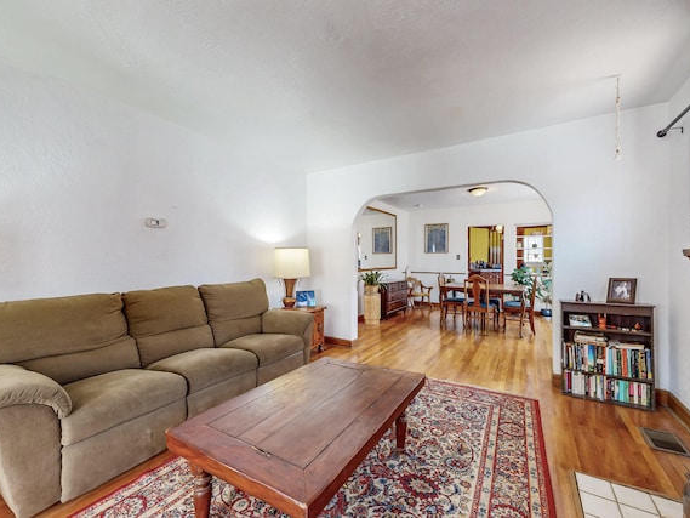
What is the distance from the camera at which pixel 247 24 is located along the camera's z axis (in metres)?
1.66

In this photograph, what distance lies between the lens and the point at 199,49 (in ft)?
6.10

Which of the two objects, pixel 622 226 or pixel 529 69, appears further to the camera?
pixel 622 226

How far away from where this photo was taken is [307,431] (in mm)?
1359

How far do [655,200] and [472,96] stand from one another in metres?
1.81

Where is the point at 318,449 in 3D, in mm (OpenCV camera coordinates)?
(-105, 766, 1230)

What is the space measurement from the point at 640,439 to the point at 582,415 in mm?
349

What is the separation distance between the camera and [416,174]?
3.69 m

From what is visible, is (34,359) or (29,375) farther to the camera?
(34,359)

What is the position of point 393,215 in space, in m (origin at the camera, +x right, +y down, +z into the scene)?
(1.16, -1.03, 7.17)

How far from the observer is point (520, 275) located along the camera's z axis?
5.27 meters

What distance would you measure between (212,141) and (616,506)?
4113 millimetres

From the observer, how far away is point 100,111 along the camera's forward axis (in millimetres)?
2466

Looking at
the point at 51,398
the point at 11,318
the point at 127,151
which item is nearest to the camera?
the point at 51,398

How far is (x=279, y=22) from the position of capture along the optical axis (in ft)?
5.36

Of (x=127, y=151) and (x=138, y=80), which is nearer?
(x=138, y=80)

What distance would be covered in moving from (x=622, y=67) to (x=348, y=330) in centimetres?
369

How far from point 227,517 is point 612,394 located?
298 cm

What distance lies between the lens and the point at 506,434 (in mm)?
2024

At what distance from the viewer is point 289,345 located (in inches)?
113

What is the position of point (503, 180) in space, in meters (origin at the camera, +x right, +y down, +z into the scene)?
(1.69, -0.83, 3.19)

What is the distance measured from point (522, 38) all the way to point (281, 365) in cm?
297

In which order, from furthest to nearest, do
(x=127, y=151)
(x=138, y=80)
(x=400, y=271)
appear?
(x=400, y=271) → (x=127, y=151) → (x=138, y=80)
